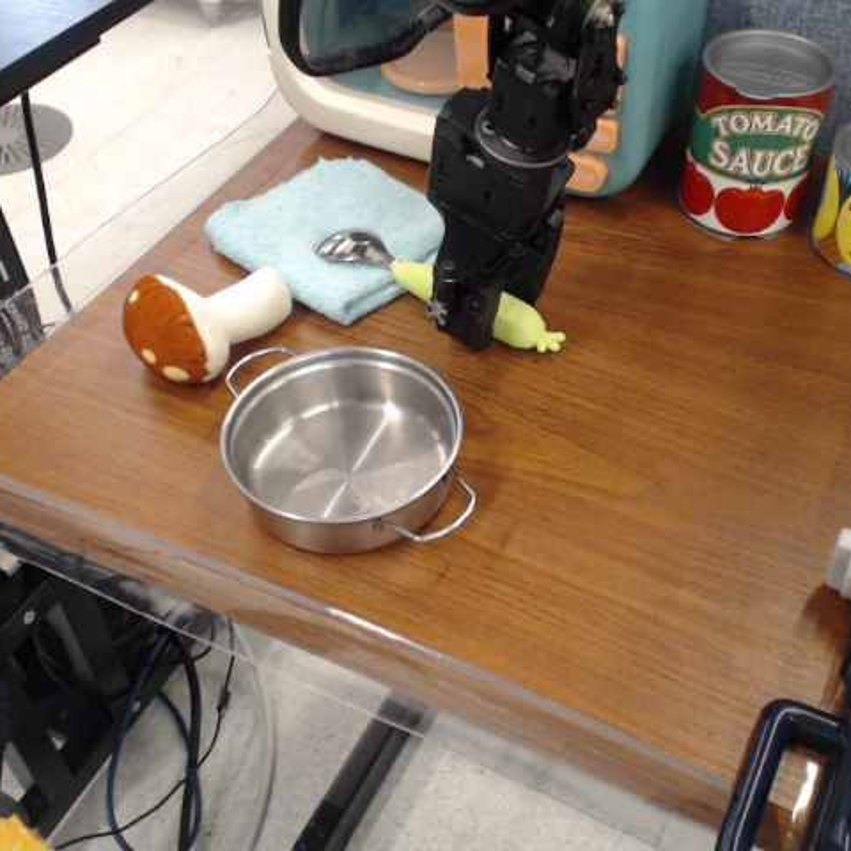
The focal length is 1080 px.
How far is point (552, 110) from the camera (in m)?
0.413
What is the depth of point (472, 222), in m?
0.467
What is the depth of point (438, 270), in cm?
44.7
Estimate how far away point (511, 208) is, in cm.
45.2
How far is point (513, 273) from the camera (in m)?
0.530
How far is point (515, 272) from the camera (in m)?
0.528
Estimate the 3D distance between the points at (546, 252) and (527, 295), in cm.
3.2
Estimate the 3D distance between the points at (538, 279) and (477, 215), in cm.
6.6
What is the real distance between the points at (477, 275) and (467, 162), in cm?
4.8
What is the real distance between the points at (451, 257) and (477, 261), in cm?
1.1
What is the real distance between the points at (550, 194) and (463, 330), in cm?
7.4
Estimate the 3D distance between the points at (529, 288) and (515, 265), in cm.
1.4
